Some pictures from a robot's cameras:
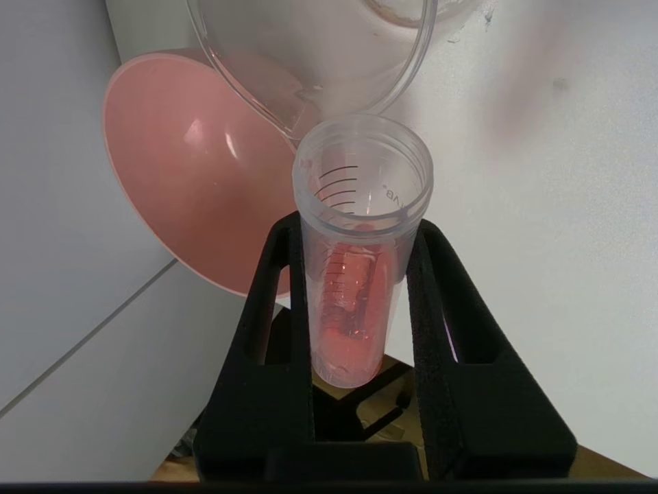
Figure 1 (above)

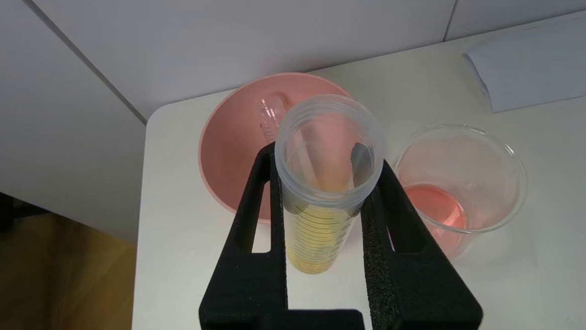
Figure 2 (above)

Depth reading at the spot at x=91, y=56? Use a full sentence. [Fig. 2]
The z-distance from the camera to the spot at x=91, y=56 is 33.2 centimetres.
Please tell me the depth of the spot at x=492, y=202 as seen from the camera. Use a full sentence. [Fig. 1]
As far as I can tell, the spot at x=492, y=202 is 24.9 centimetres from the camera.
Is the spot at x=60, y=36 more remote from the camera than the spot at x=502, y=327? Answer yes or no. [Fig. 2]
yes
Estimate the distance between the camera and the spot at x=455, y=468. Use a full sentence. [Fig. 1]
The camera is separated from the spot at x=455, y=468 by 6.8 centimetres.
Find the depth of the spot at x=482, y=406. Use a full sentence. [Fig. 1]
Seen from the camera, the spot at x=482, y=406 lies at a depth of 7.1 centimetres.
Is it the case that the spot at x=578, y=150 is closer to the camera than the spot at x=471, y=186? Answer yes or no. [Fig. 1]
yes
